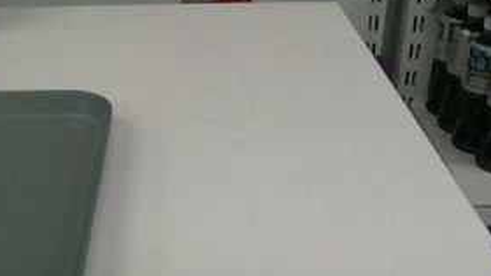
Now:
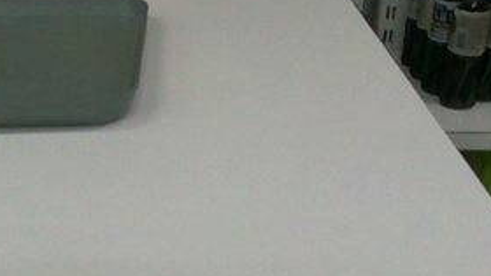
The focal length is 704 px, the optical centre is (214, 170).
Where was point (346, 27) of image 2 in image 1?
[392, 134]
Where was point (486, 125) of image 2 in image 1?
out of view
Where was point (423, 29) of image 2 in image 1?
[455, 74]
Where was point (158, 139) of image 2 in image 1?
out of view
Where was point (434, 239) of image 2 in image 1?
out of view
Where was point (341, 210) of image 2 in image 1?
out of view
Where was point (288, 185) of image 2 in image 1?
out of view
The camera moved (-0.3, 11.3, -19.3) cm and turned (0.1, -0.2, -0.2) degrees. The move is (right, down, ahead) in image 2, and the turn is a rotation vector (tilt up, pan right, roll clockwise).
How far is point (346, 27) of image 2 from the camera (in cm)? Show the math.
Match in image 1: (392, 134)
Lens distortion: small
Without the rotation = (392, 134) rotated by (-0.1, 0.2, 0.2) degrees = (395, 136)
Shift in y = 136 - 27 = 109 px
Pixels from centre = 136 - 170 = -34 px
Depth = (focal length * move down - pixels from centre * move ahead) / shift = (704 * 11.3 - (-34) * (-19.3)) / 109 = (7955.2 - 656.2) / 109 = 7299 / 109 = 67.0 cm
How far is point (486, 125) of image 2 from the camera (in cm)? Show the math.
Match in image 1: out of view, so can't triangulate
Depth ≈ 116.3 cm
